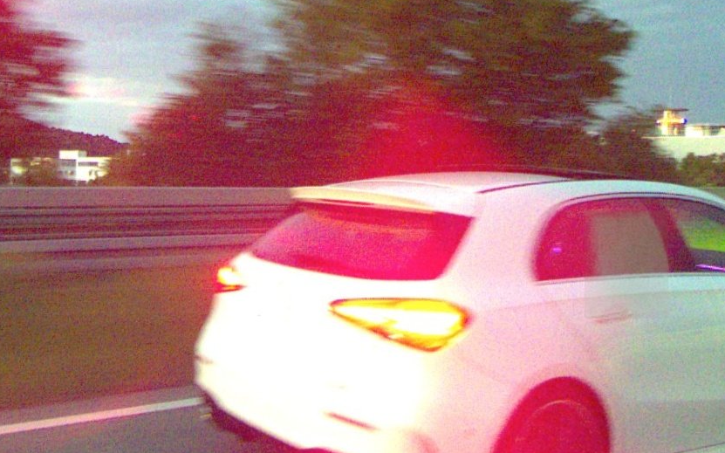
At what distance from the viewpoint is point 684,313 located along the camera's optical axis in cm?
407

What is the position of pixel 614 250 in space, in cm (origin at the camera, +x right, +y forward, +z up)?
(107, 400, -9)

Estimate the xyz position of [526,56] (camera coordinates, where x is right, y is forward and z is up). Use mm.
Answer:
(5322, 29515, 5467)

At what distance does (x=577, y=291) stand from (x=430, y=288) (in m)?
0.60

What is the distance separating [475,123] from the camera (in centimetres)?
3136

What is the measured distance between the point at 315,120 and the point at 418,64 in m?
4.26

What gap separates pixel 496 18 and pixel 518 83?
2590 millimetres

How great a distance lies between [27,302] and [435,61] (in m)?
22.1

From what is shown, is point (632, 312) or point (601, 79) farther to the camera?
point (601, 79)

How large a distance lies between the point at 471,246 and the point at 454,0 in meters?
24.7

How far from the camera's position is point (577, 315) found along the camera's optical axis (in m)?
3.64

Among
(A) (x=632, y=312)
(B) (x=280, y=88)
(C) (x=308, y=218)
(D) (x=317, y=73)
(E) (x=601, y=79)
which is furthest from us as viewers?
(E) (x=601, y=79)

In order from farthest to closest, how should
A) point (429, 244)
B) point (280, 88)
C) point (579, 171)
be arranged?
point (579, 171) > point (280, 88) > point (429, 244)

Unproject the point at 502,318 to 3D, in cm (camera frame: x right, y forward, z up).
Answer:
(50, 332, -32)

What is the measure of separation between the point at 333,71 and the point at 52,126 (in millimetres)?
9665

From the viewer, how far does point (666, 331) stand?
398 cm

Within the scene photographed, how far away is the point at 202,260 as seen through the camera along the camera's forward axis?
9.10ft

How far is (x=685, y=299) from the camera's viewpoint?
414 cm

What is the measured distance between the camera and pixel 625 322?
3.80 meters

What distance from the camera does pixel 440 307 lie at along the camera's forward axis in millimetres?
3147

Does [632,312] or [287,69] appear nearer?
[632,312]

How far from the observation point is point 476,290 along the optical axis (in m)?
3.38

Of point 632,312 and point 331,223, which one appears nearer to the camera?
point 331,223
